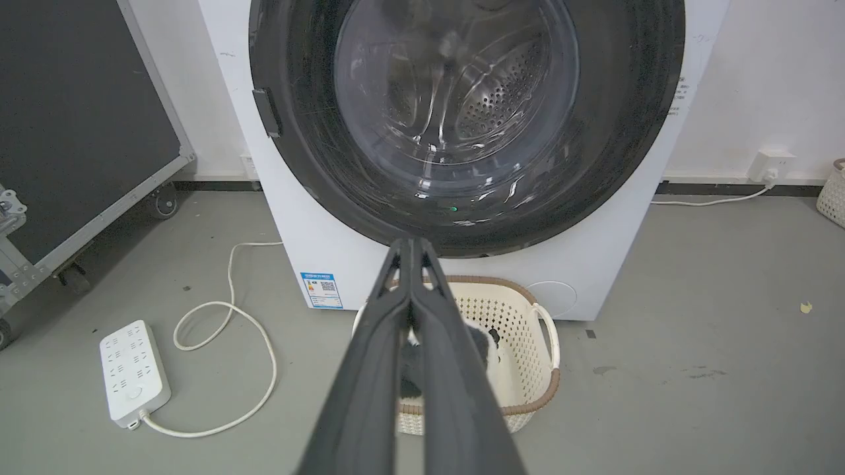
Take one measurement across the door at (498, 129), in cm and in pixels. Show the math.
Real span ~ 46.7 cm
Edges: (280, 129), (659, 129)
Apparent span = 659 - 280 = 379 px
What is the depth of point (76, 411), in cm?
57.9
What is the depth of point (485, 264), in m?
0.581
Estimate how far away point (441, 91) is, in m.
0.450
